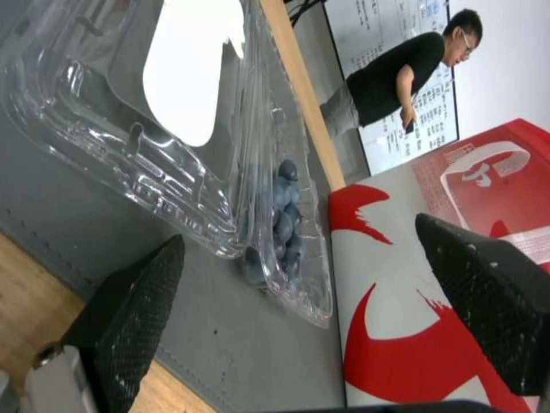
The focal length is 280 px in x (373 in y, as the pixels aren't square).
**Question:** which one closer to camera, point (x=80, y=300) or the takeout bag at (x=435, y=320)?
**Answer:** point (x=80, y=300)

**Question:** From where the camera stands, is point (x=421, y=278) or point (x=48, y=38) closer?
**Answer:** point (x=48, y=38)

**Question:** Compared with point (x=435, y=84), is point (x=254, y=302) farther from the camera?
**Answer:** no

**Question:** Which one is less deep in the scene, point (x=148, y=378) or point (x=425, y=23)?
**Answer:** point (x=148, y=378)

